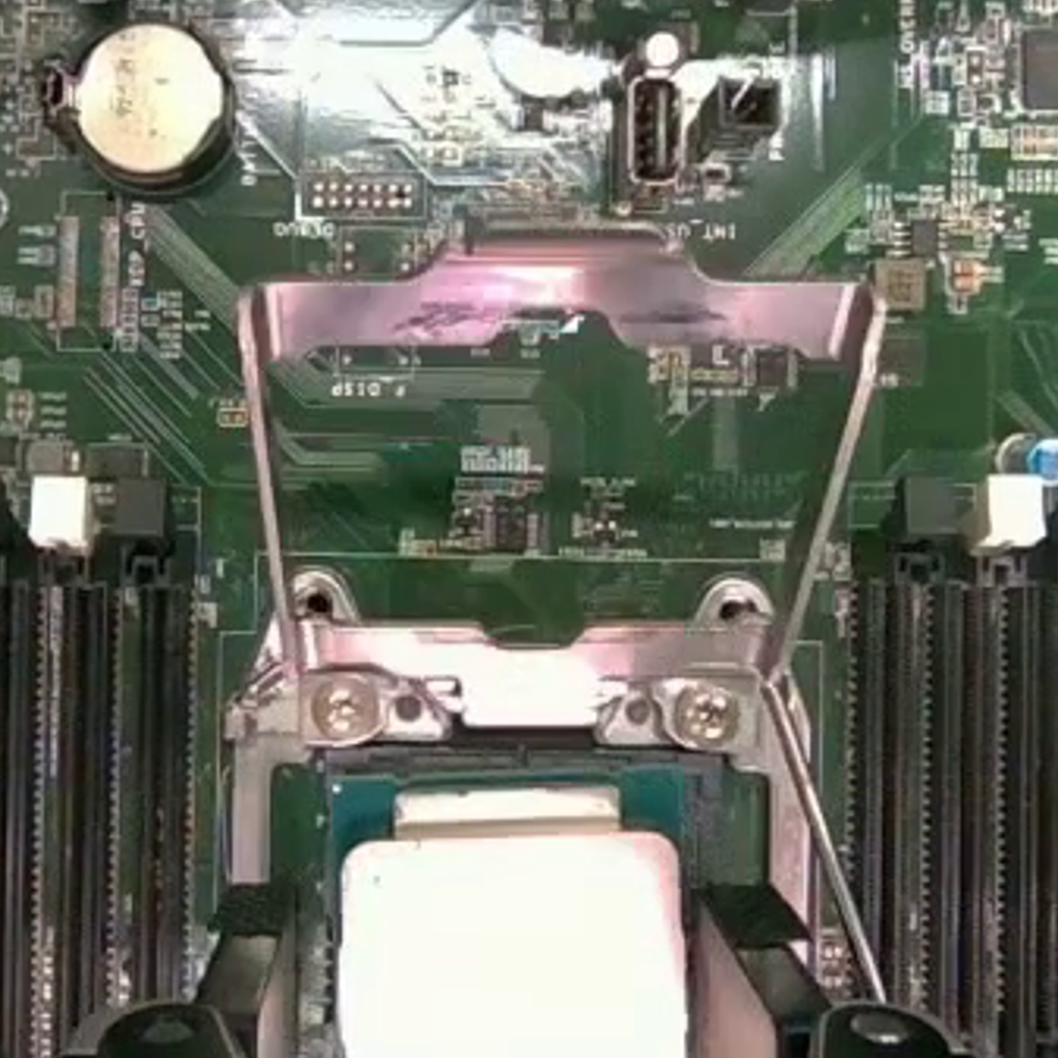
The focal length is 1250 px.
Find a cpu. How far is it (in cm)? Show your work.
Position in the image: (513, 1006)
Edges: (336, 992), (684, 982)
Span in pixels = √((684 − 336)² + (992 − 982)²) = 348 px
Actual span ≈ 4.2 cm
Distance = focal length × actual span / span in pixels = 1250 × 4.2 / 348 = 15.1 cm
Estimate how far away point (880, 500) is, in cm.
16.6
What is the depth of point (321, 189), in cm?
16.9
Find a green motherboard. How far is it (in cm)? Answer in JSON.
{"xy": [466, 95], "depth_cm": 16.9}
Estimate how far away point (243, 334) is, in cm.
15.6
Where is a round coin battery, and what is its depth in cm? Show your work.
Position in the image: (145, 102)
Edges: (98, 43), (208, 183)
Span in pixels = √((208 − 98)² + (183 − 43)²) = 178 px
Actual span ≈ 2.3 cm
Distance = focal length × actual span / span in pixels = 1250 × 2.3 / 178 = 16.2 cm
